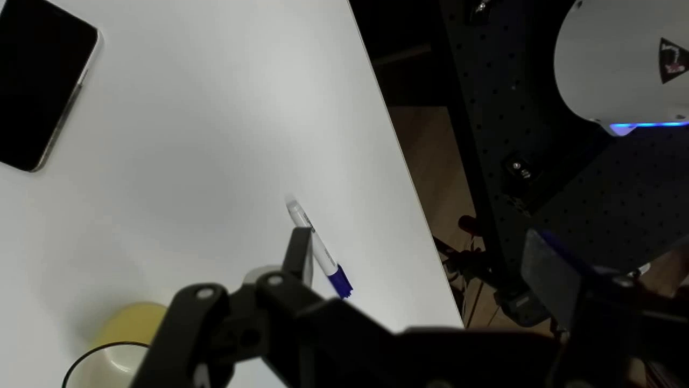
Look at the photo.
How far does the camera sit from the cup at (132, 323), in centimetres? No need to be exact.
Roughly 38 centimetres.
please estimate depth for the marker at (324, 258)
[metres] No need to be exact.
Its depth is about 0.46 metres.
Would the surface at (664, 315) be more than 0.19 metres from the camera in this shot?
No.
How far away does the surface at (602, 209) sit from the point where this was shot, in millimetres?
That's 533 millimetres.
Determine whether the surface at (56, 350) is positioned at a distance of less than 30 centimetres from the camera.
No.
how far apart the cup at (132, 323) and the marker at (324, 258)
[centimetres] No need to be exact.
~20 centimetres
